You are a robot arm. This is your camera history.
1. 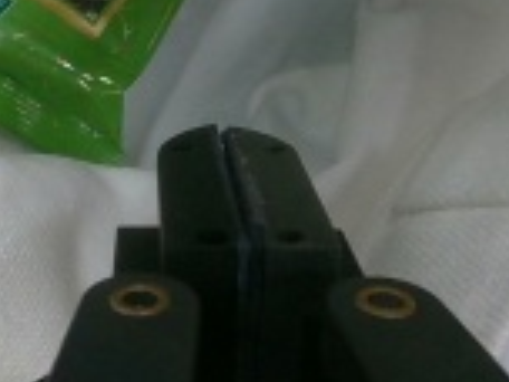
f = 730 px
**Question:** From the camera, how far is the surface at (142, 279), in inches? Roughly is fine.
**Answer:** 3 inches

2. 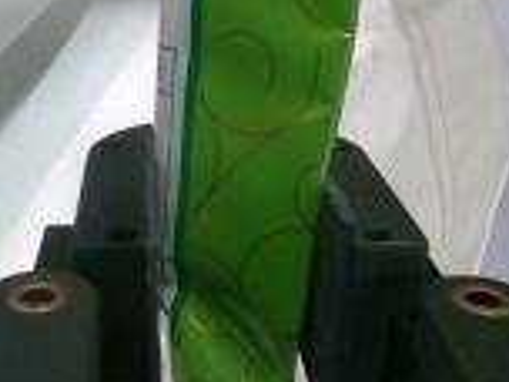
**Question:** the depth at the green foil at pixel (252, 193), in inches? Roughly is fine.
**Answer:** 4 inches

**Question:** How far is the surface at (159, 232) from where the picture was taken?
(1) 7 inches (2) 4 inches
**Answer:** 2

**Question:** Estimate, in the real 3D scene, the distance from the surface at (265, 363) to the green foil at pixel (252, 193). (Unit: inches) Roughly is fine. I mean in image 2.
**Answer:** 1 inch

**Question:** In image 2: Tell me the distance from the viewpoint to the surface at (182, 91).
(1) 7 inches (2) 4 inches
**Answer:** 2

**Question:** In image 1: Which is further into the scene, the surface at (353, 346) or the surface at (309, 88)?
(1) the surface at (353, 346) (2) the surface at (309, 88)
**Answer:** 2

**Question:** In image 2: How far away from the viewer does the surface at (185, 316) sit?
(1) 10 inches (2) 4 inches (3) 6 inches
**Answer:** 2

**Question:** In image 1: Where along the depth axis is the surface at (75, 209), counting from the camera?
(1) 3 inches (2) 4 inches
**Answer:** 2

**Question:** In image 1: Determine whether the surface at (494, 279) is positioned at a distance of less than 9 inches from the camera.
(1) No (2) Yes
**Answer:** 2

